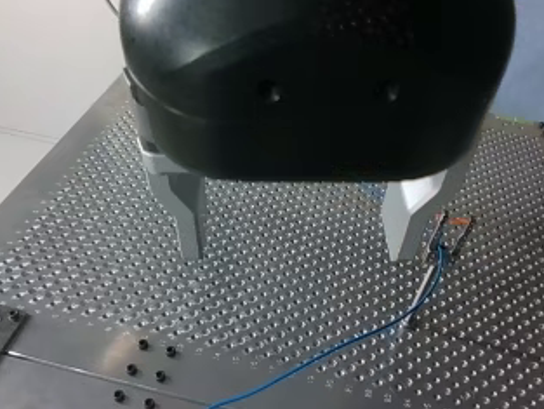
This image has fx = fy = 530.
### How far away from the viewer does the spot at x=160, y=265 sit?
Options: 44.0 in | 25.0 in | 14.2 in | 77.4 in
25.0 in

### Find the depth of the spot at x=351, y=317.
Options: 48.5 in | 23.9 in
23.9 in

### How far is the spot at x=160, y=265 to the spot at x=49, y=291?
Options: 5.0 in | 3.5 in | 7.1 in
5.0 in

### What's the camera's distance to the spot at x=49, y=291?
Options: 12.0 in | 23.0 in | 44.2 in
23.0 in

### How far does the spot at x=136, y=258 lie from the point of view of this shot?
Options: 37.2 in | 17.0 in | 11.5 in | 25.2 in
25.2 in

### In the actual world, the spot at x=79, y=49 is how far from the spot at x=136, y=258?
Options: 49.9 in | 74.7 in
49.9 in

